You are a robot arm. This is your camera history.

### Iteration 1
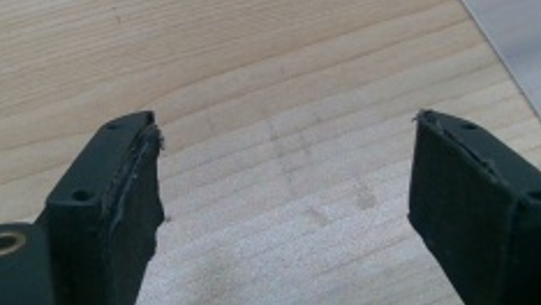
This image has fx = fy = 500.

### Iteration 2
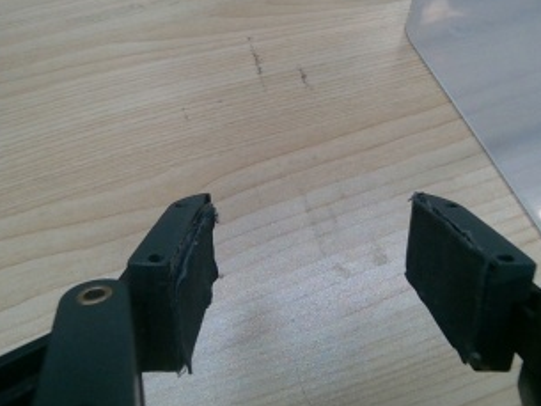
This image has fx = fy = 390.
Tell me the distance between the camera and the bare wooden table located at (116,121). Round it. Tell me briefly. Close to 0.20 metres.
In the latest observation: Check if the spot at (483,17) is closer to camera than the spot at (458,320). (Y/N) N
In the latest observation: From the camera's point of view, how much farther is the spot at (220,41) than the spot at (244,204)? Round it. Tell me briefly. About 0.05 metres further away.
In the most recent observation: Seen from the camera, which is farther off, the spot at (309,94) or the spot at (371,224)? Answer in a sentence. I think the spot at (309,94).
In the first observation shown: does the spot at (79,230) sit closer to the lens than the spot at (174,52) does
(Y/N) Y
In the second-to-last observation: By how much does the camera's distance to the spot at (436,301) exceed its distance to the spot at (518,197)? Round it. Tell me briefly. Approximately 0.07 metres.
